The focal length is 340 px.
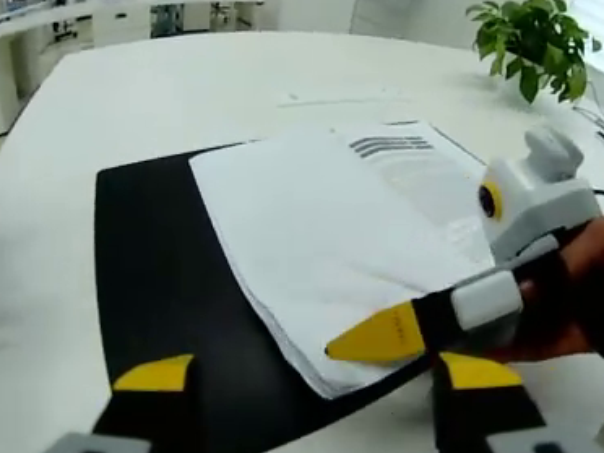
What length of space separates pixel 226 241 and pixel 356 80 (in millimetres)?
519

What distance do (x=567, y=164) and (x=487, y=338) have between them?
114 millimetres

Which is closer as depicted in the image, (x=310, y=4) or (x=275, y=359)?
(x=275, y=359)

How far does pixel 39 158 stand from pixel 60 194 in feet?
0.359

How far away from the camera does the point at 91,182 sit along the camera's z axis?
32.5cm

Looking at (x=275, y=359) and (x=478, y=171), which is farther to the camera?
(x=478, y=171)

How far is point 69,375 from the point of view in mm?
177

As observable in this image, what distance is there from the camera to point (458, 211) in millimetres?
337

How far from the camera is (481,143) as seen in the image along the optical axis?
0.507 m

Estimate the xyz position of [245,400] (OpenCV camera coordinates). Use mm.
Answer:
(-35, 108, 191)

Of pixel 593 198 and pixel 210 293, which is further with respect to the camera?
pixel 210 293

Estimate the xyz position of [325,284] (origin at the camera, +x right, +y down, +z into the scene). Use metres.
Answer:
(0.018, 0.045, 0.258)

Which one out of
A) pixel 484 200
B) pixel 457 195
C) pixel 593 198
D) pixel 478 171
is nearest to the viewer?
pixel 593 198

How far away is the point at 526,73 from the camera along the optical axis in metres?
0.673

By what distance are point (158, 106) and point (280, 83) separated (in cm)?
23.1

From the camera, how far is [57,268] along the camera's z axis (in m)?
0.238

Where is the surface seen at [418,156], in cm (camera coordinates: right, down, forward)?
(15.0, -8.9, 41.9)

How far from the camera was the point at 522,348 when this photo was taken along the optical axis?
16.4cm

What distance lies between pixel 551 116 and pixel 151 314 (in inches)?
41.69

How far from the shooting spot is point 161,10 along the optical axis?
3565 millimetres

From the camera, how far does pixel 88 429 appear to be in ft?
0.507

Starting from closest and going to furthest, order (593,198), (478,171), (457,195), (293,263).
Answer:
(593,198)
(293,263)
(457,195)
(478,171)

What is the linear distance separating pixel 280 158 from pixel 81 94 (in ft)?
1.433
